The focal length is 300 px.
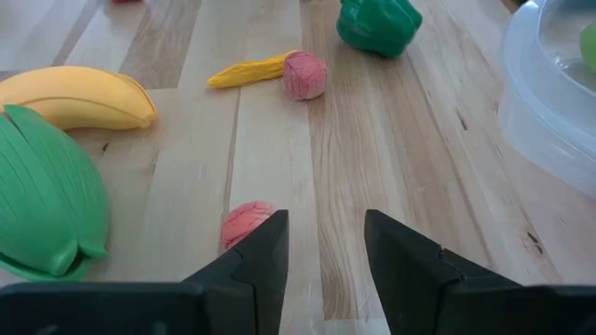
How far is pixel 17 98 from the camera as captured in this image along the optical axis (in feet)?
0.520

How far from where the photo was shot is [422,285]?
66 millimetres

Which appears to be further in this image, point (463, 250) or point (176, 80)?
point (176, 80)

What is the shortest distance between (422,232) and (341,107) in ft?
0.296

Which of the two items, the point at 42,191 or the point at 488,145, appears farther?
the point at 488,145

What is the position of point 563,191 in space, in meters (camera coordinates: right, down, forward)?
(0.138, 0.011, 0.157)

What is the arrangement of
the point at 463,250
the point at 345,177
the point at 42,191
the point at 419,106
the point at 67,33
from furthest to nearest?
the point at 67,33 → the point at 419,106 → the point at 345,177 → the point at 463,250 → the point at 42,191

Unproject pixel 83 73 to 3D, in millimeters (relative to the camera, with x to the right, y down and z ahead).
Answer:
(-120, -54, 167)

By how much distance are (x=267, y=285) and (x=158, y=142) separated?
0.457 feet

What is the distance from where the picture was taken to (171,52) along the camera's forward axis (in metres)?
0.226

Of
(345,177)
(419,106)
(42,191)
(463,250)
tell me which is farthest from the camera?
(419,106)

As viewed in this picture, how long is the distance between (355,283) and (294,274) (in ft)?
0.089

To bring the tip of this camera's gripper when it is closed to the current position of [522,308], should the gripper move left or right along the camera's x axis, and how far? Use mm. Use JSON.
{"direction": "right", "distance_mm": 19}

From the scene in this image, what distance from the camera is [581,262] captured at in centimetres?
13.7

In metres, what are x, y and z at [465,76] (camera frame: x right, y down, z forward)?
(0.114, -0.064, 0.209)

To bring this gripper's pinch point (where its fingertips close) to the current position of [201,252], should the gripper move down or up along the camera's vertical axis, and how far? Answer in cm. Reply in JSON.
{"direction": "down", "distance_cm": 2.1}

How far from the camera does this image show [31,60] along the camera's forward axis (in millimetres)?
223

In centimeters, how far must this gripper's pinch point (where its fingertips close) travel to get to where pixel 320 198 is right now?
4.8

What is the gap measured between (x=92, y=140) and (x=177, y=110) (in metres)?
0.052

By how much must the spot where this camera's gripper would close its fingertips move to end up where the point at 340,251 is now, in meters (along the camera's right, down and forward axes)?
(0.008, 0.020, 0.032)

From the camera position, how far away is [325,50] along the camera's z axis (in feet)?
0.742

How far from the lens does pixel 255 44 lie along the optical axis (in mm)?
231

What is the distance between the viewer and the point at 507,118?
169 mm

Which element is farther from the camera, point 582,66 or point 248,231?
point 582,66

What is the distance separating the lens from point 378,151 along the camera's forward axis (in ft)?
0.569

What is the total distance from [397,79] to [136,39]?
202 mm

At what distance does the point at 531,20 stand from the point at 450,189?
0.335 feet
